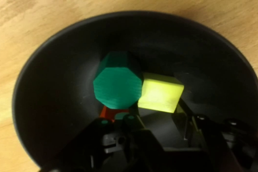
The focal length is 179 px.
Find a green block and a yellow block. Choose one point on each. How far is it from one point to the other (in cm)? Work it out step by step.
Green block: at (117, 87), depth ≈ 13.8 cm
Yellow block: at (160, 96), depth ≈ 15.4 cm
Offset in the image plane ≈ 3.7 cm
Depth offset = 15.4 - 13.8 = 1.6 cm
Total distance = sqrt(offset in the image plane^2 + depth offset^2) = sqrt(3.7^2 + 1.6^2) = 4.0 cm
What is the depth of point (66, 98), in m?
0.17
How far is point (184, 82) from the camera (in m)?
0.17
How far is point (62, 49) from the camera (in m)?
0.12
